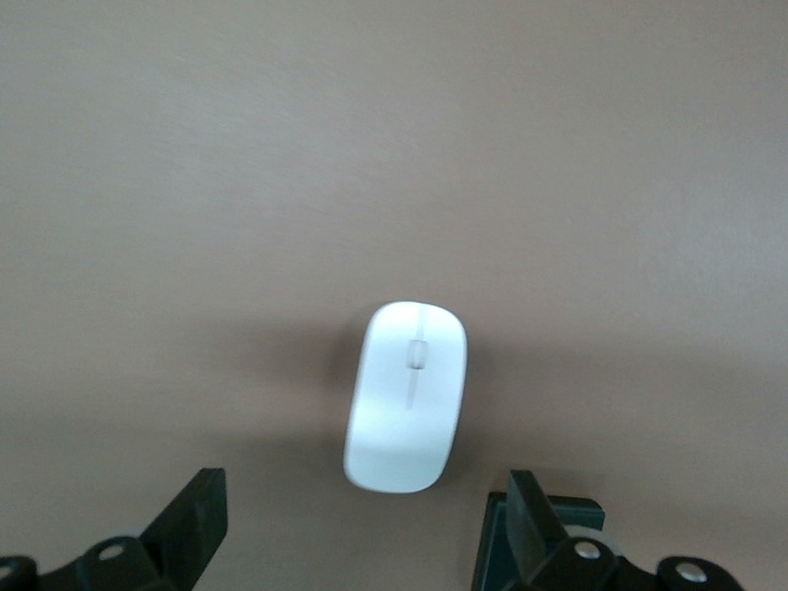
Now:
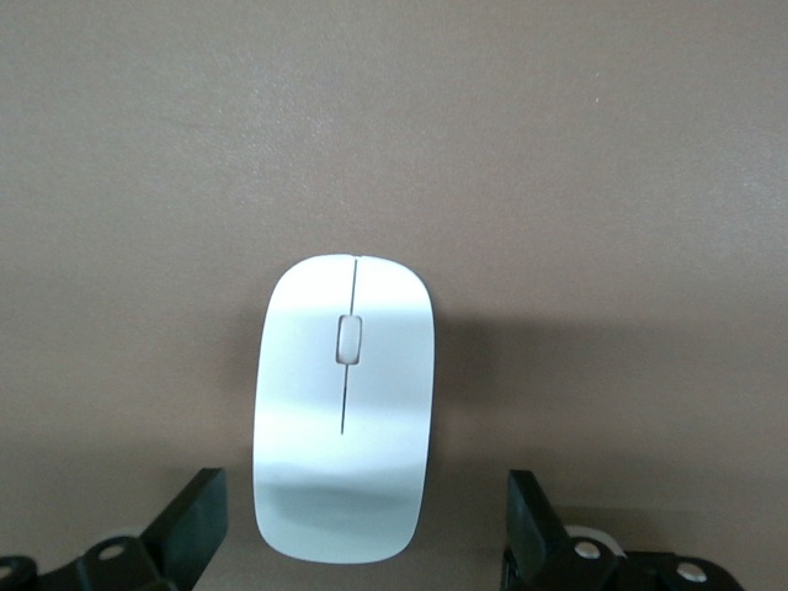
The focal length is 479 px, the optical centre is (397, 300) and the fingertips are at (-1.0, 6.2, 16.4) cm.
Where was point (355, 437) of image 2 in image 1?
[415, 414]
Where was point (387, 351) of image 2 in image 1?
[438, 363]
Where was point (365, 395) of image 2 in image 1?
[425, 388]
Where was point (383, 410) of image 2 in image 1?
[433, 398]
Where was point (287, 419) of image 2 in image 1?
[376, 400]
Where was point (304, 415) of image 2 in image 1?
[386, 398]
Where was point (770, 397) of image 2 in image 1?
[654, 405]
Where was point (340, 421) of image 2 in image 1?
[407, 402]
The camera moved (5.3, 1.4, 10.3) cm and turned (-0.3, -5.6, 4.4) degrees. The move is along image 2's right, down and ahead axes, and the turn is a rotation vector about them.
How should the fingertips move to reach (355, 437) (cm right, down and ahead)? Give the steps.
Same point in image 1: (415, 414)
Lens distortion: small
Without the rotation = (415, 414) rotated by (0.3, 5.6, -4.4) degrees = (471, 409)
Shift in x = 471 - 355 = 116 px
Pixels from centre = 471 - 397 = 74 px
Depth = (focal length · move right - pixels from centre · move ahead) / shift = (479 · 5.3 - 74 · 10.3) / 116 = (2538.7 - 762.2) / 116 = 1776.5 / 116 = 15.3 cm
Right of the camera = (x - centre x) · depth / focal length = (355 - 397) · 15.3 / 479 = -1.3 cm
Down from the camera = (y - centre y) · depth / focal length = (437 - 300) · 15.3 / 479 = 4.4 cm
From the fingertips = (right, down, depth) - fingertips = (-1.3, 4.4, 15.3) - (-1.0, 6.2, 16.4) = (-0.3, -1.8, -1.1) cm
Between the fingers? no
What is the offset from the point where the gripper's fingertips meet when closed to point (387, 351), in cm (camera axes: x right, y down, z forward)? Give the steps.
Same point in image 1: (438, 363)
Lens distortion: small
Without the rotation = (438, 363) rotated by (0.3, 5.6, -4.4) degrees = (490, 356)
Shift in x = 490 - 387 = 103 px
Pixels from centre = 490 - 397 = 93 px
Depth = (focal length · move right - pixels from centre · move ahead) / shift = (479 · 5.3 - 93 · 10.3) / 103 = (2538.7 - 957.9) / 103 = 1580.8 / 103 = 15.3 cm
Right of the camera = (x - centre x) · depth / focal length = (387 - 397) · 15.3 / 479 = -0.3 cm
Down from the camera = (y - centre y) · depth / focal length = (351 - 300) · 15.3 / 479 = 1.6 cm
From the fingertips = (right, down, depth) - fingertips = (-0.3, 1.6, 15.3) - (-1.0, 6.2, 16.4) = (0.7, -4.6, -1.1) cm
Between the fingers? no
